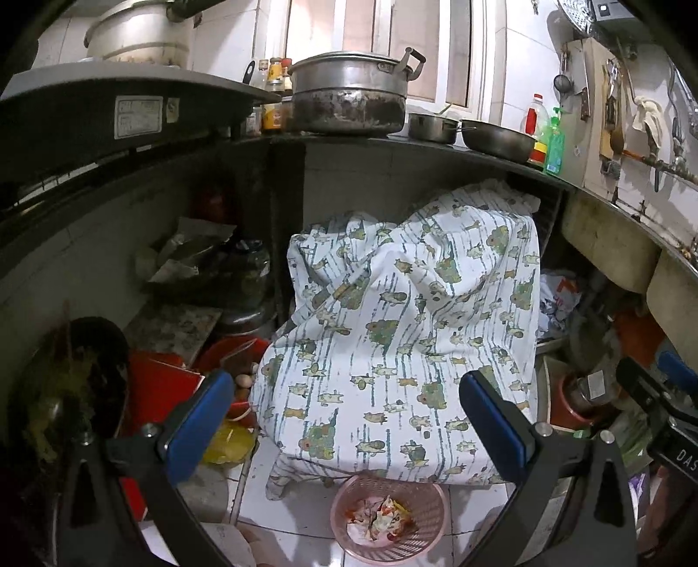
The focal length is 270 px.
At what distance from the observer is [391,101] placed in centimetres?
42.1

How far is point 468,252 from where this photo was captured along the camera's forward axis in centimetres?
55.8

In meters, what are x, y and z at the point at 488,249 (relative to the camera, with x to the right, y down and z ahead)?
(0.323, -0.102, 0.545)

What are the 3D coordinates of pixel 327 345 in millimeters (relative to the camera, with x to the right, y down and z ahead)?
(-42, 112, 576)

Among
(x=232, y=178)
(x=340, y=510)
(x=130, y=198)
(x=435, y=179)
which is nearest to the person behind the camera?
(x=340, y=510)

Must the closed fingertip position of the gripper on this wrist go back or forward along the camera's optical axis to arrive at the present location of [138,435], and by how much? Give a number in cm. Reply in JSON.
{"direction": "back", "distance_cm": 7.4}

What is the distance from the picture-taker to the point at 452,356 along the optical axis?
0.623 meters

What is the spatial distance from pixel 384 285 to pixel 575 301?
2.125ft

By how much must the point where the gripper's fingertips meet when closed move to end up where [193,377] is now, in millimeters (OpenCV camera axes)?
(-250, 101, 241)

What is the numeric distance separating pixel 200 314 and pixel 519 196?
97.6 centimetres

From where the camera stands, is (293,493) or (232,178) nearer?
(293,493)

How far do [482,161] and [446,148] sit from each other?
0.084 m

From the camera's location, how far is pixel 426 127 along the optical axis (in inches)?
25.67

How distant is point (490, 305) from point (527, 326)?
130mm

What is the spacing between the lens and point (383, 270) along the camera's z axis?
1.603 ft

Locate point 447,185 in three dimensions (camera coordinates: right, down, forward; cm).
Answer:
(35.2, -38.0, 83.4)

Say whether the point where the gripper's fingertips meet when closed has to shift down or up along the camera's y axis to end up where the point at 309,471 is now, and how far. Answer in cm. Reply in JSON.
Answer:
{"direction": "down", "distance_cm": 30.3}

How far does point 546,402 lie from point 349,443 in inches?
24.78

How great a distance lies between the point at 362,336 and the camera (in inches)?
22.61

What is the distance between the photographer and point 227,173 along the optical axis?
755 mm

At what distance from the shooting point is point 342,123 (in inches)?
16.91

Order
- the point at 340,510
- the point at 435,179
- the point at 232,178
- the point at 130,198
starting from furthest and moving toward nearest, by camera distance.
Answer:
the point at 435,179
the point at 232,178
the point at 130,198
the point at 340,510

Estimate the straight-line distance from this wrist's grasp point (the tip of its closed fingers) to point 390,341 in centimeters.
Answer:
46.9

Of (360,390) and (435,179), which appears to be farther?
(435,179)

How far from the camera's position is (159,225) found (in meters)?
0.699

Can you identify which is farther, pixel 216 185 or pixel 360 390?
pixel 216 185

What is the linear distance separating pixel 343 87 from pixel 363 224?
1.205 feet
